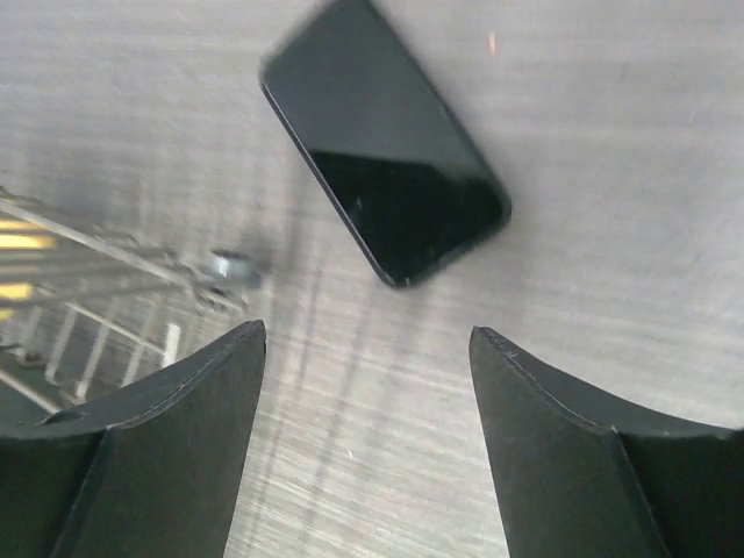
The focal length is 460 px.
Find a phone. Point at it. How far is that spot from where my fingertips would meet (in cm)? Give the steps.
Where the fingertips would meet: at (365, 333), depth ≈ 14.9 cm
Phone: at (401, 171), depth ≈ 22.7 cm
Forward = object depth - fingertip depth = 22.7 - 14.9 = 7.8 cm
Right of the fingertips ≈ 1.7 cm
Down from the fingertips ≈ -7.1 cm
Total distance = √(forward² + right² + down²) = √(7.8² + 1.7² + (-7.1)²) = 10.7 cm
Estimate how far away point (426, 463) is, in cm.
24.3
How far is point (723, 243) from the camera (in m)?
0.187
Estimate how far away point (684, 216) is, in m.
0.192
